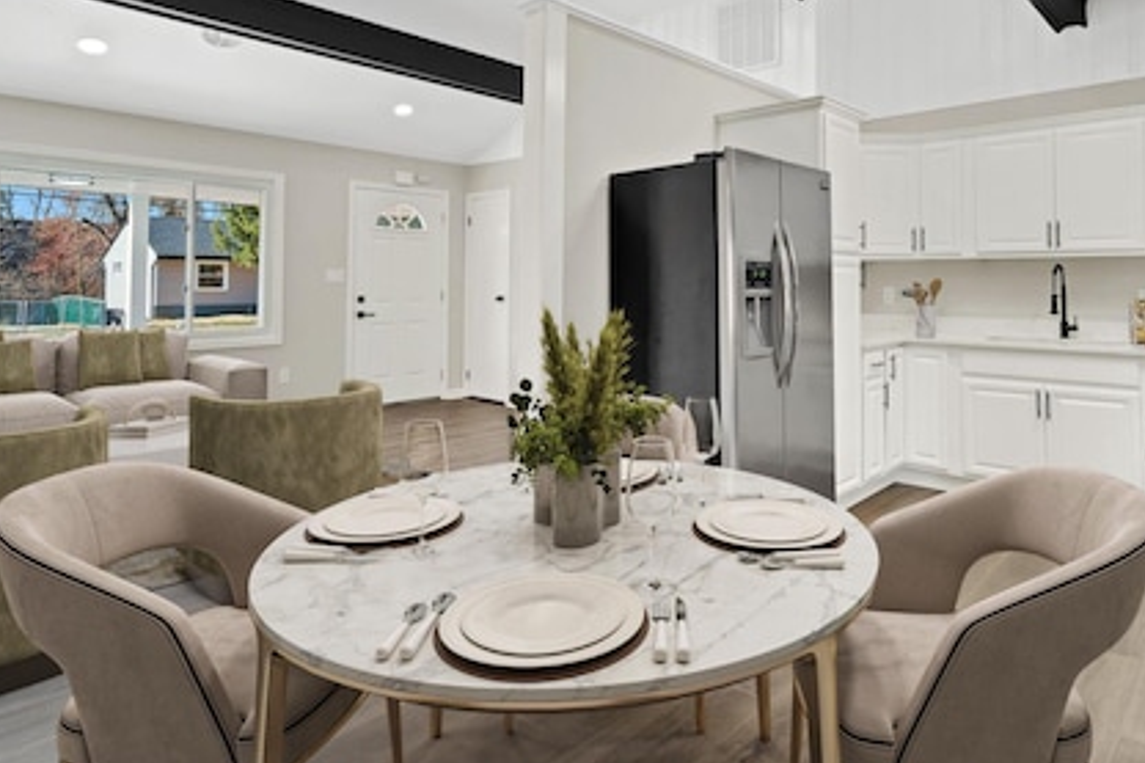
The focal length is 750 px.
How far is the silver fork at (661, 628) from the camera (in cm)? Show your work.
Opposite edges: (663, 592), (662, 664)
Actual span parallel to the image plane ≈ 10.4 cm
Apparent span = √((663 - 662)² + (664 - 592)²) = 72 px
Distance = focal length · actual span / apparent span = 750 · 10.4 / 72 = 108.3 cm
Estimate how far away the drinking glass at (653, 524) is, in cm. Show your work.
Opposite edges: (658, 442), (654, 586)
Actual span parallel to the image plane ≈ 32.9 cm
Apparent span = √((658 - 654)² + (586 - 442)²) = 144 px
Distance = focal length · actual span / apparent span = 750 · 32.9 / 144 = 171.4 cm
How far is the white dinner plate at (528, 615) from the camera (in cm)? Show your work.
Opposite edges: (434, 632), (646, 611)
Actual span parallel to the image plane ≈ 30.6 cm
Apparent span = √((646 - 434)² + (632 - 611)²) = 213 px
Distance = focal length · actual span / apparent span = 750 · 30.6 / 213 = 107.7 cm
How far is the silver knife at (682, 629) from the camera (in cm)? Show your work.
Opposite edges: (679, 595), (681, 665)
Actual span parallel to the image plane ≈ 9.8 cm
Apparent span = √((681 - 679)² + (665 - 595)²) = 70 px
Distance = focal length · actual span / apparent span = 750 · 9.8 / 70 = 105.0 cm
